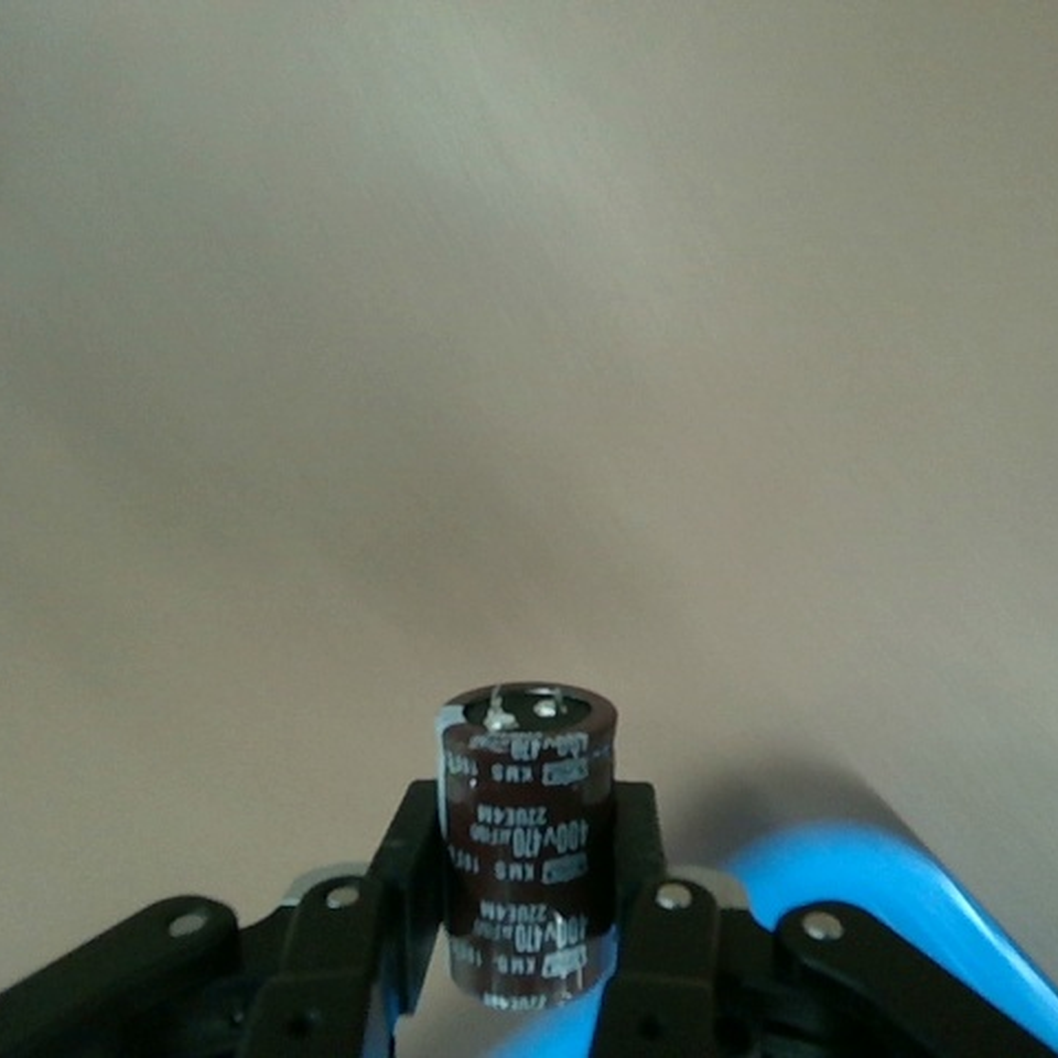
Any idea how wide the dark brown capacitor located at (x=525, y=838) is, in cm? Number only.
2.7

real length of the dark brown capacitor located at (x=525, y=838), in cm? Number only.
5.2

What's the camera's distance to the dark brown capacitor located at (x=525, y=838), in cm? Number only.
13.2

